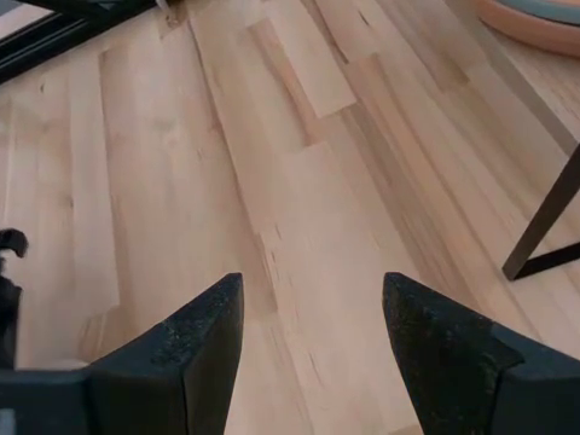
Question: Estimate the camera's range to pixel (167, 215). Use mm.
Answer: 382 mm

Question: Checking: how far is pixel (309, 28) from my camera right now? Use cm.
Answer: 44.2 cm

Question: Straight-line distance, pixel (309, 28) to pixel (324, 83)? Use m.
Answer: 0.088 m

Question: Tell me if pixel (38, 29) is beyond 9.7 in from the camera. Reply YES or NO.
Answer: YES

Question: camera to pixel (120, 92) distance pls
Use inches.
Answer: 19.0 in

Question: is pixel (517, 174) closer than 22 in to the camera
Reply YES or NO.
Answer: YES

